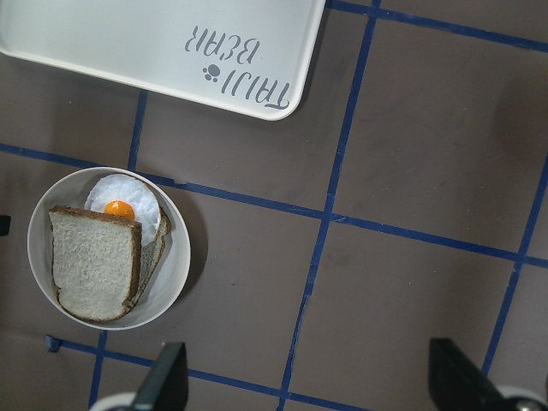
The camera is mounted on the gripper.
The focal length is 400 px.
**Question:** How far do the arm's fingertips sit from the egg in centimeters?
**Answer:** 37.1

